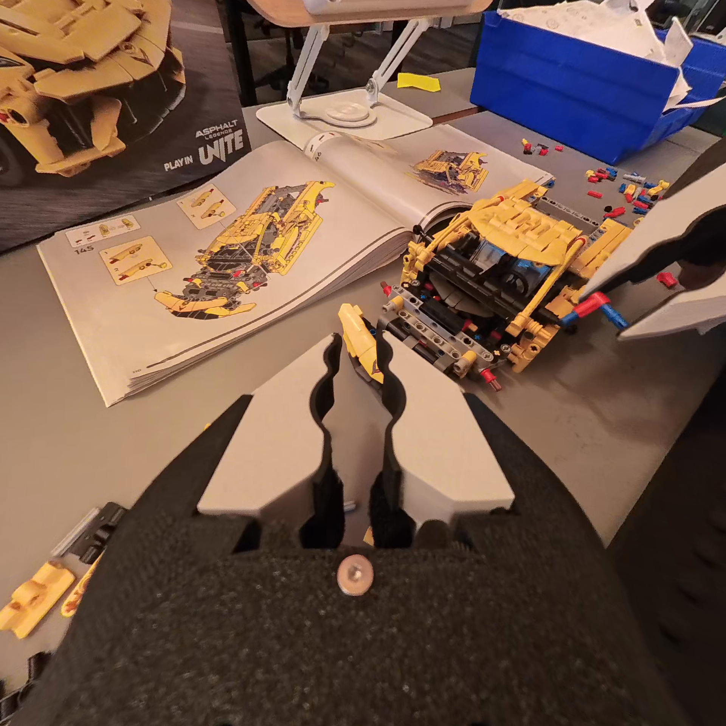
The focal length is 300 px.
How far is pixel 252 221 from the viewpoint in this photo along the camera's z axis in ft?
0.920

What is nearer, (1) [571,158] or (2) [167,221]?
(2) [167,221]

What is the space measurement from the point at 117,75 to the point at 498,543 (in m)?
0.387

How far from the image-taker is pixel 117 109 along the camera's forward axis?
0.823 ft

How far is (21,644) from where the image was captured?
12.8cm

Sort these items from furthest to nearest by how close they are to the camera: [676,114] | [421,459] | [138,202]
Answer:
[676,114] → [138,202] → [421,459]

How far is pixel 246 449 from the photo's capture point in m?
0.076

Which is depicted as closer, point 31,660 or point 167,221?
point 31,660

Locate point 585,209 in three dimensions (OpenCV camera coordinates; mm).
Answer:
(259, -179, 356)

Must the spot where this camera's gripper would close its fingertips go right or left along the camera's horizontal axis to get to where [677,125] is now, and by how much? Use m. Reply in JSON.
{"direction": "right", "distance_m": 0.435}

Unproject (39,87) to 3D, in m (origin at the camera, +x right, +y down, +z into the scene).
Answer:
(-0.229, -0.195, 0.216)

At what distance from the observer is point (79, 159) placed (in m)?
0.250

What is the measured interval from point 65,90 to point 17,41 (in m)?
0.028

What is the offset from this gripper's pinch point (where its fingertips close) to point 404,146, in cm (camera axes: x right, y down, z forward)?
(5.5, -27.5, 25.5)

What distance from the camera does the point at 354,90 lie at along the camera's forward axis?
1.647ft

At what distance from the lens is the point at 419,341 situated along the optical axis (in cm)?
19.6

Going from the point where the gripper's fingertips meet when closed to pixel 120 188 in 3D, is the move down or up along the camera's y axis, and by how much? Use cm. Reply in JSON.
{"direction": "up", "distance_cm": 14.6}

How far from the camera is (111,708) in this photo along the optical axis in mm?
37

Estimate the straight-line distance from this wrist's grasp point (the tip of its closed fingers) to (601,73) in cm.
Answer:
51.1

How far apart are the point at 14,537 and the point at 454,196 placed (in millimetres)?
397

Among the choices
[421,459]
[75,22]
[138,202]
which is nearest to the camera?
[421,459]

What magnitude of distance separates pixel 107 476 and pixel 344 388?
14.0cm

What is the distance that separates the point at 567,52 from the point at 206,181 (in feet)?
1.588

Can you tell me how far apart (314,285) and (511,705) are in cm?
23.8

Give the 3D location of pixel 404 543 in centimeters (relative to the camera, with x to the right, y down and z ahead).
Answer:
(2.1, 9.1, 15.3)

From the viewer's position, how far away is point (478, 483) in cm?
6.8
